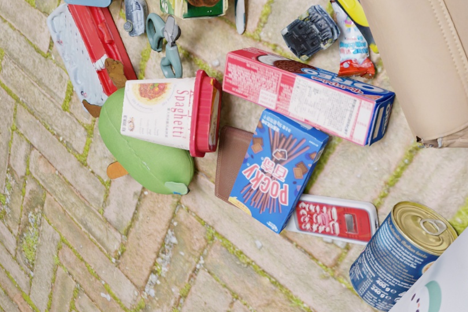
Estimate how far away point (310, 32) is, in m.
0.602
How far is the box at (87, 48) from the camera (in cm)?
94.6
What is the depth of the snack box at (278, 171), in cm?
69.5
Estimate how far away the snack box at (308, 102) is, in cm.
64.7
